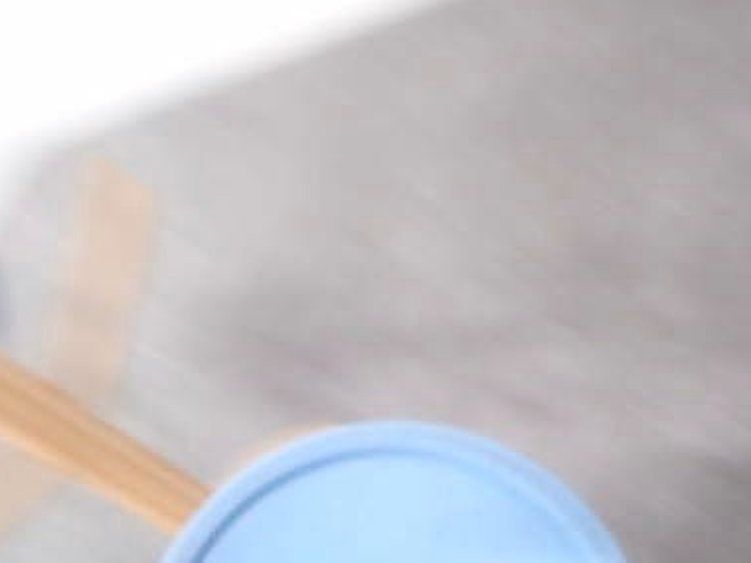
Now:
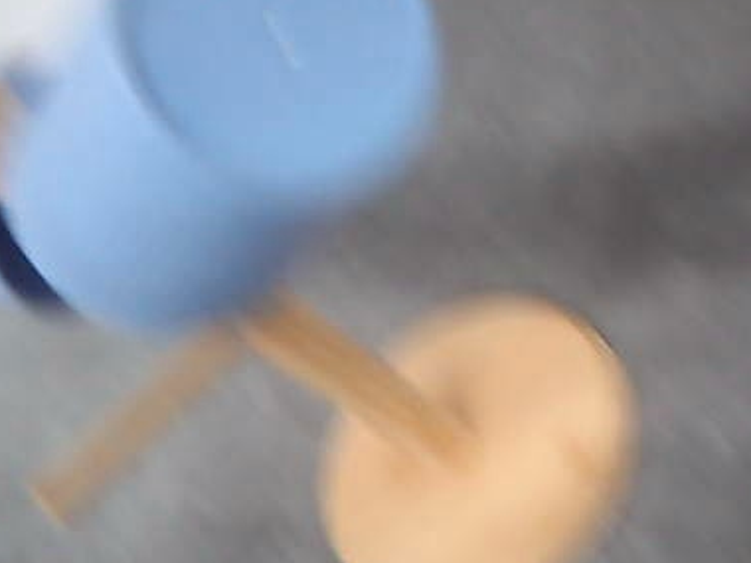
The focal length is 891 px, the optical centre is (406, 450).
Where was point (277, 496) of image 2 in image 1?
out of view
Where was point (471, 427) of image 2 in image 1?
out of view
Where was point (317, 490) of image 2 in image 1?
out of view
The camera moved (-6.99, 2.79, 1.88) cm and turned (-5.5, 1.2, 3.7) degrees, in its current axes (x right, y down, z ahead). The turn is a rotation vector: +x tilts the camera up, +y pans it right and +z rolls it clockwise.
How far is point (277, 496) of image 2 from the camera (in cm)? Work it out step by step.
Match in image 1: out of view, so can't triangulate
Depth ≈ 46.1 cm
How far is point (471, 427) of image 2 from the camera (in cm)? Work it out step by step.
Match in image 1: out of view, so can't triangulate
Depth ≈ 38.0 cm
